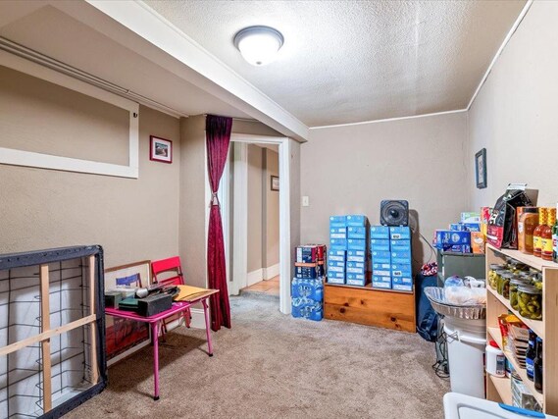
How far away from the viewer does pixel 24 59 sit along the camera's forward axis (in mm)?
1865

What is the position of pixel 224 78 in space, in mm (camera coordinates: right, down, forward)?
(-393, -933, 2169)

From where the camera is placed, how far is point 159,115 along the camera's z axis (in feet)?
9.77

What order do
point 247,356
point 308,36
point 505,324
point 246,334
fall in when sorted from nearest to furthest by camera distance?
point 505,324 → point 308,36 → point 247,356 → point 246,334

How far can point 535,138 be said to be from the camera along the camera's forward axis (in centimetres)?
152

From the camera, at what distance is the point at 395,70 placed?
2309mm

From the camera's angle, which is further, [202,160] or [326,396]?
[202,160]

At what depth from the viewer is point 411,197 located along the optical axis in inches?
137

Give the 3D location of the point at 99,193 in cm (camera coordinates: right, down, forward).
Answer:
(-141, -12, 236)

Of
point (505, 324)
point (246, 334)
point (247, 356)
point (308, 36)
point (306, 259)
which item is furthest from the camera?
point (306, 259)

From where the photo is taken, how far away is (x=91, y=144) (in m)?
2.29

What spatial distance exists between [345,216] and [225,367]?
1957mm

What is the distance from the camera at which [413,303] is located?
307 cm

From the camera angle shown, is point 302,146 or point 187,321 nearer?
point 187,321

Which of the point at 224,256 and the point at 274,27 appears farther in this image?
the point at 224,256

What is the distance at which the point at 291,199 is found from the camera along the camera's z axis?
12.0 ft

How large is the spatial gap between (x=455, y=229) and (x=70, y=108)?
10.0 feet

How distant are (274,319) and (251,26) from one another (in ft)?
9.19

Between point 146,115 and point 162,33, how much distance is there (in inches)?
52.4

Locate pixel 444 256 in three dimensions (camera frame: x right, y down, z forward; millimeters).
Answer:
(1250, 357, 2382)

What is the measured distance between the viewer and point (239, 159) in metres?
4.44

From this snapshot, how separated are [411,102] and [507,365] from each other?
2299 millimetres

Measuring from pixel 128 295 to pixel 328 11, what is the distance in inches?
87.3
